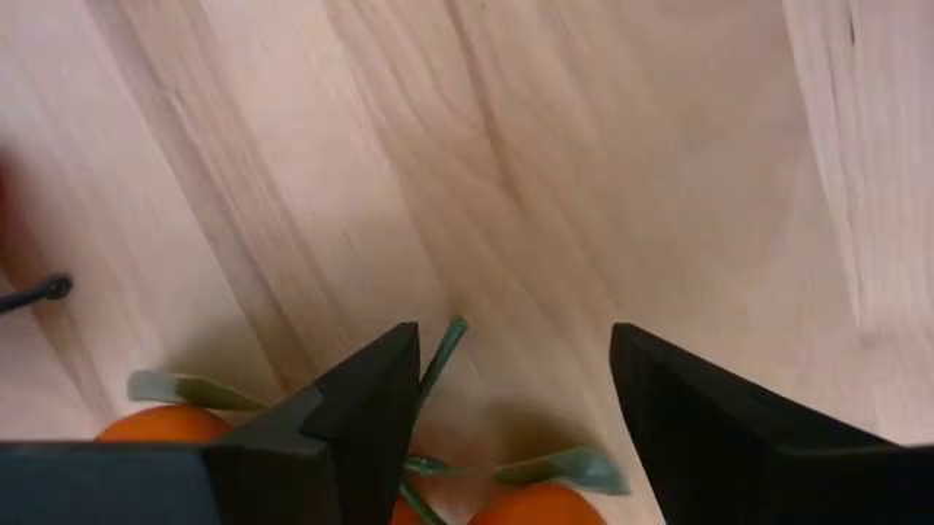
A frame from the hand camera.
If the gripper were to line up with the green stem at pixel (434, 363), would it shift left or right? left
